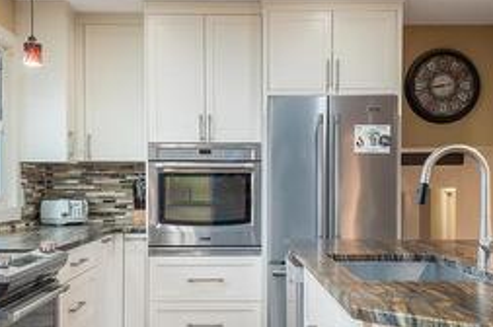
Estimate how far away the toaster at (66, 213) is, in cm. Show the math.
Edge pixels: (39, 211), (88, 211)
Actual size ≈ 34.9 cm
Apparent size = 88 - 39 = 49 px
Focal length ≈ 630 px
Depth = focal length · actual size / apparent size = 630 · 34.9 / 49 = 448.7 cm
